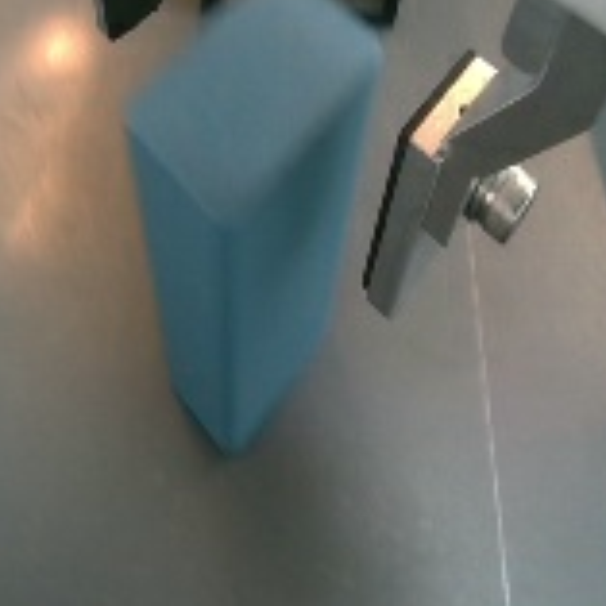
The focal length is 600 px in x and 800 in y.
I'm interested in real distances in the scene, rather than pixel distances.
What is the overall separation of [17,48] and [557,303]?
0.237m

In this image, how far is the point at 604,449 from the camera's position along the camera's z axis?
0.690 feet

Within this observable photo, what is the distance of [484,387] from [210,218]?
0.134m

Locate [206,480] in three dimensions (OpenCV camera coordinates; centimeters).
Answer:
(-3.1, 4.2, 19.4)

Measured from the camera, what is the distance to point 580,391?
0.712 feet

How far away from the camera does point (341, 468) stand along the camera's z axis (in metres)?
0.199

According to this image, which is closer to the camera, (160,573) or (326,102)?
(326,102)

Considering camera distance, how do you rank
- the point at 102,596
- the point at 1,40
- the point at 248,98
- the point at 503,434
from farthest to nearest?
the point at 1,40 → the point at 503,434 → the point at 102,596 → the point at 248,98

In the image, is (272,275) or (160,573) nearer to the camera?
(272,275)

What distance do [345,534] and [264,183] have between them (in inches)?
4.22

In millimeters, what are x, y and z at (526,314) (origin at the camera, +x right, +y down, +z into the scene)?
(78, 3, 226)

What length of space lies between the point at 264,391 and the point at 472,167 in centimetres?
9.4

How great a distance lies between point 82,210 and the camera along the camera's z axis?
0.740 feet

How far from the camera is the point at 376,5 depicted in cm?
27.0

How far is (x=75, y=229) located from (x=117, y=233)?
0.66 inches

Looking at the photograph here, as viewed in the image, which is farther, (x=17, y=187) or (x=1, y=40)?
(x=1, y=40)

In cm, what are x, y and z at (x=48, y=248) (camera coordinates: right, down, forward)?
(-9.7, -1.5, 21.8)

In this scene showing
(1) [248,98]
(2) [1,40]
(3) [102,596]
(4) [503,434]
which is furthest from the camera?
(2) [1,40]

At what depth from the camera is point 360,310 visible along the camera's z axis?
0.725ft

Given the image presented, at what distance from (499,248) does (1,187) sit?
19.4cm

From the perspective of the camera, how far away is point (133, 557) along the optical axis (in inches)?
7.21

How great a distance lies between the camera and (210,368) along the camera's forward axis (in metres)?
0.158

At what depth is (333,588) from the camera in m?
0.186
